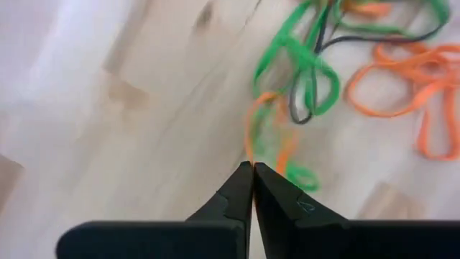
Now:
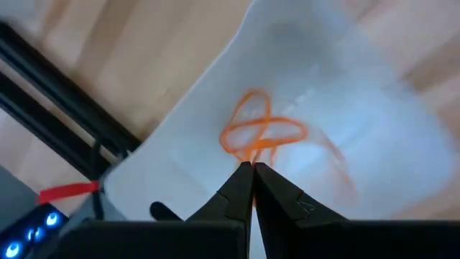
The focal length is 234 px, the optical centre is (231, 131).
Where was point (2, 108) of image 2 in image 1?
out of view
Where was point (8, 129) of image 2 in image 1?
out of view
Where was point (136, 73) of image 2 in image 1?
out of view
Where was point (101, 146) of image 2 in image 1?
out of view
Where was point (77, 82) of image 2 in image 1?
out of view
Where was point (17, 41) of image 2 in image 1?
out of view
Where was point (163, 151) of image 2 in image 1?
out of view
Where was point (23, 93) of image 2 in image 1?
out of view
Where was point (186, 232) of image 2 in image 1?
on the gripper
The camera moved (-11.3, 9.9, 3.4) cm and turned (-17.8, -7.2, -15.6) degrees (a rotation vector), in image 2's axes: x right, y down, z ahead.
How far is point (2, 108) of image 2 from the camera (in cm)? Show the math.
Match in image 1: out of view, so can't triangulate
Estimated depth ≈ 25.0 cm
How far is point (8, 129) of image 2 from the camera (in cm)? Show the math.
Match in image 1: out of view, so can't triangulate
Estimated depth ≈ 26.6 cm
